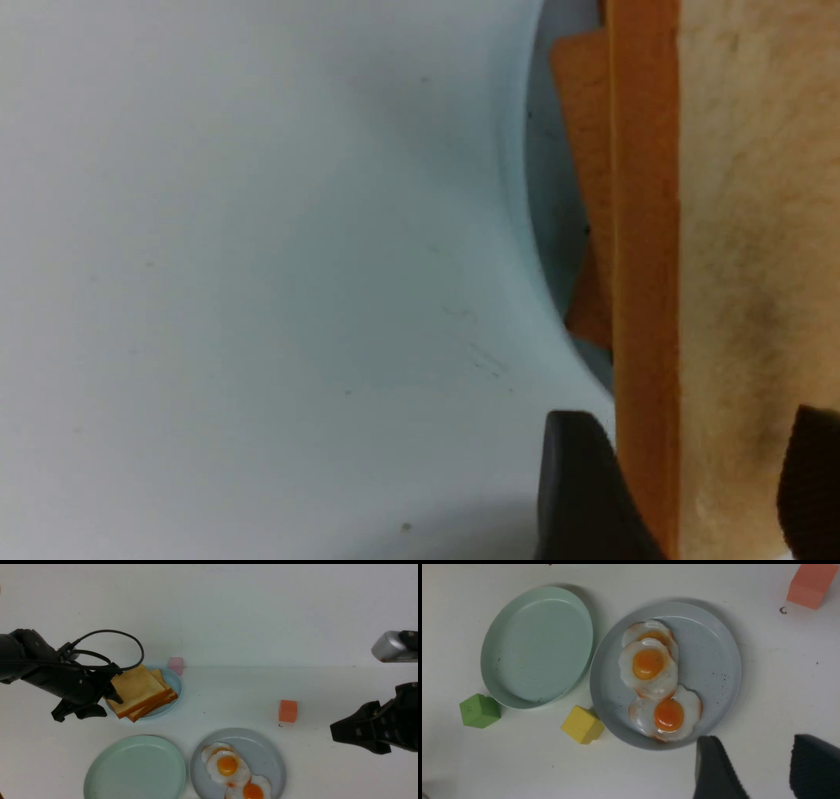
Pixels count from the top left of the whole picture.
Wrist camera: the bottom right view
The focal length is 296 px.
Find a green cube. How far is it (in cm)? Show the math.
Position in the image: (479, 710)
Edges: (471, 696), (487, 725)
Apparent span = sqrt((487 - 471)^2 + (725 - 696)^2) = 33 px
Real span: about 4.8 cm
Depth = focal length * real span / apparent span = 296 * 4.8 / 33 = 43.1 cm
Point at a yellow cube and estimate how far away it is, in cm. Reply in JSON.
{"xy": [582, 723], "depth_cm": 35.4}
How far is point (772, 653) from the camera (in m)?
0.342
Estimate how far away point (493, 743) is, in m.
0.431
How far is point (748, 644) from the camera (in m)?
0.353
